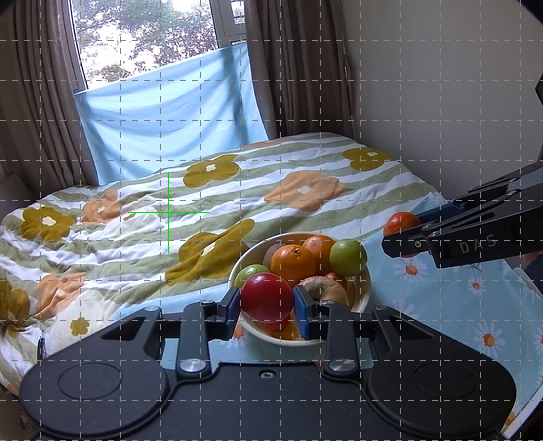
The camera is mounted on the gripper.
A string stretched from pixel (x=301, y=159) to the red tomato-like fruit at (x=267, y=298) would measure 40.5 in.
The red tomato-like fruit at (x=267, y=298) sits 5.3 in from the camera.
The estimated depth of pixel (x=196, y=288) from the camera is 23.6 in.
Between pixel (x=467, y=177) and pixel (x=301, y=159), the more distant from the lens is pixel (x=301, y=159).
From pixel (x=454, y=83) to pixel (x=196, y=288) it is 43.2 in.
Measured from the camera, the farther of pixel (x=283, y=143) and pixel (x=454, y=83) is pixel (x=283, y=143).
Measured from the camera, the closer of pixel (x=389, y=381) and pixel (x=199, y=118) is pixel (x=389, y=381).
